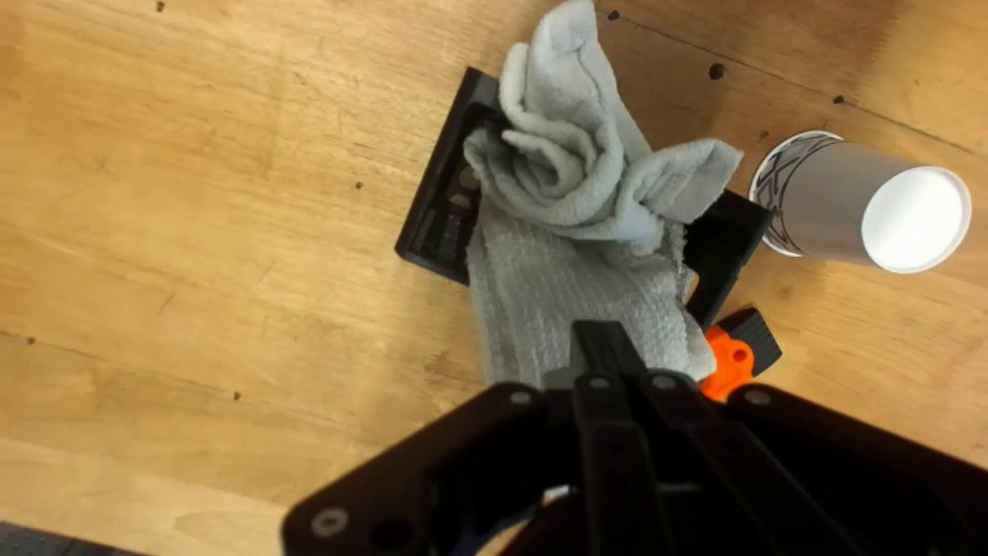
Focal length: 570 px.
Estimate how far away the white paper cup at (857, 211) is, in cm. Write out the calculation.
Physical size ≈ 5.6 cm
Endpoints: (842, 260), (876, 152)
Apparent size = √((876 − 842)² + (260 − 152)²) = 113 px
Distance from the camera = focal length × physical size / apparent size = 570 × 5.6 / 113 = 28.2 cm
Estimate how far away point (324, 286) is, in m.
0.37
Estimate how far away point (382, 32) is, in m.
0.32
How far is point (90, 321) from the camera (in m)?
0.37
